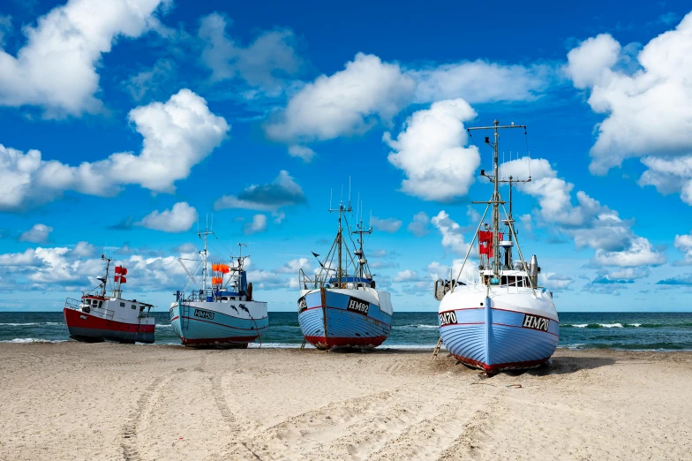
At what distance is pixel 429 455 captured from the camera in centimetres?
944

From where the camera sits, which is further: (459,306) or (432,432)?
(459,306)

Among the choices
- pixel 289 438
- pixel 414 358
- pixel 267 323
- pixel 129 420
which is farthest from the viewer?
pixel 267 323

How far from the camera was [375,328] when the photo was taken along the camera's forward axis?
109 feet

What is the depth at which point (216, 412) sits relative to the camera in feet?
43.9

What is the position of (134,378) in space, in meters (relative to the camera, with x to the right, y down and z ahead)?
(-7.78, 5.44, 20.44)

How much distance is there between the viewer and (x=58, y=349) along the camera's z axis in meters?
36.8

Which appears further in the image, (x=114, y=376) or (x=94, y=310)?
(x=94, y=310)

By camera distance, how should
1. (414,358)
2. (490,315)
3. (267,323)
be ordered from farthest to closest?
(267,323) > (414,358) > (490,315)

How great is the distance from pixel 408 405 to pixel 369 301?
1827cm

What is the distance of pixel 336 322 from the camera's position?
103 ft

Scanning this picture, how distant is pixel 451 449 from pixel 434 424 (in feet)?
6.35

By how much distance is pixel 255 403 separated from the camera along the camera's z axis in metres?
14.7

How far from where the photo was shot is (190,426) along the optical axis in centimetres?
1185

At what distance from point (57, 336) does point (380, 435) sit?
58536 millimetres

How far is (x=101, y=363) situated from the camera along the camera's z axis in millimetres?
27000

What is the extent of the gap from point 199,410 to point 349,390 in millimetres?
4998

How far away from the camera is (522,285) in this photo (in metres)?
20.6

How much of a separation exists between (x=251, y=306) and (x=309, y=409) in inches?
1114

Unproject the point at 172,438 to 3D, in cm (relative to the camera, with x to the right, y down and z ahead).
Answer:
(-336, 403, 1077)

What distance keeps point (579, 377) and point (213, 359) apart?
18.2m

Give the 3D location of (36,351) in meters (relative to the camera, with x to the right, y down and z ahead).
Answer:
(-19.28, 7.56, 34.62)

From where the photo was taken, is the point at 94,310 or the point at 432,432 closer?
the point at 432,432
